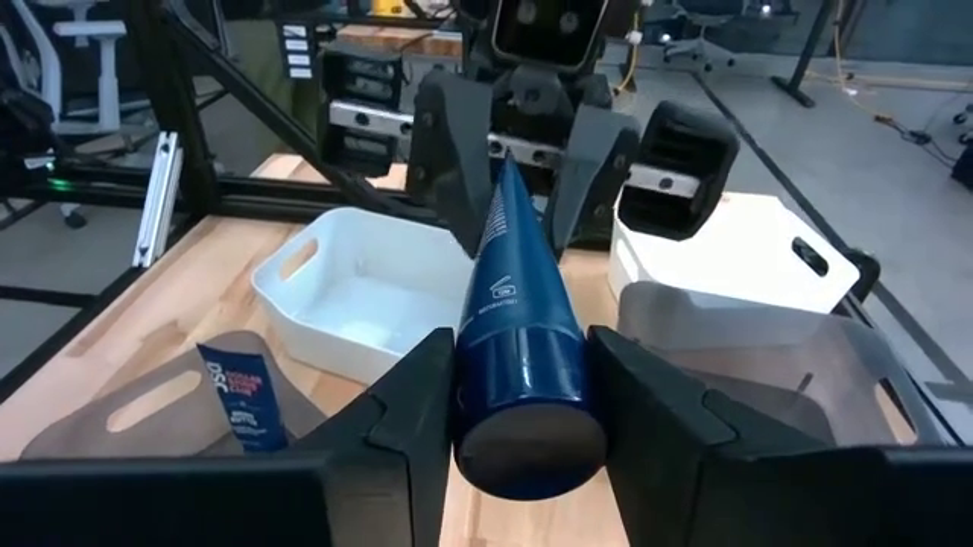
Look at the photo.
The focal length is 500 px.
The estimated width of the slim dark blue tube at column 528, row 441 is 24 mm.
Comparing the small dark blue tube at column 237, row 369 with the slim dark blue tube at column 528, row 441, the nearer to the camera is the slim dark blue tube.
